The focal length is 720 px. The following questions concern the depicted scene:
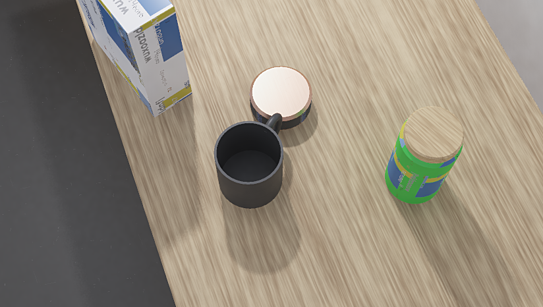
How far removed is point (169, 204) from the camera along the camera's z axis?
3.107 feet

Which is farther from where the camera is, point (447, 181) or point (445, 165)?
point (447, 181)

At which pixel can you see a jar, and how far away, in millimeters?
[424,154], 816 millimeters

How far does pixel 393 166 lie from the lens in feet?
2.947

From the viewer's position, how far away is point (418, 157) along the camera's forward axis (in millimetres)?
826

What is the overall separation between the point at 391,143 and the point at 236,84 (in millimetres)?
231

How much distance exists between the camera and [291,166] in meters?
0.969

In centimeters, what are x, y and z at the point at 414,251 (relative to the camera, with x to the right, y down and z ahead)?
(18.2, 12.6, 92.1)

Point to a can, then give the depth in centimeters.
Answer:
(281, 95), 97.3 centimeters

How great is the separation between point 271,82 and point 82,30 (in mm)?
1024

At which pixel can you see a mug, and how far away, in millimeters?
[250,162], 967 millimeters

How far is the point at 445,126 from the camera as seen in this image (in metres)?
0.831

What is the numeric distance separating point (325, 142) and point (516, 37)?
448mm

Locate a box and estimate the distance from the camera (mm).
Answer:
(142, 45), 844 mm

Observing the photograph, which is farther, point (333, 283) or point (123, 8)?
point (333, 283)

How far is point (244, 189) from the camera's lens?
882 millimetres

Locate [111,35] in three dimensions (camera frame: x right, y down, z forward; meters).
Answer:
(-0.199, -0.147, 0.902)

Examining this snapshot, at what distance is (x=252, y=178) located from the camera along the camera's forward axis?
957mm

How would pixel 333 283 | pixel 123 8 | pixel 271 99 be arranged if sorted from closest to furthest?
pixel 123 8 < pixel 333 283 < pixel 271 99

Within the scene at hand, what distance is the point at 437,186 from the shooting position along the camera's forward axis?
0.902m

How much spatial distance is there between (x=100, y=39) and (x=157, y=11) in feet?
0.682
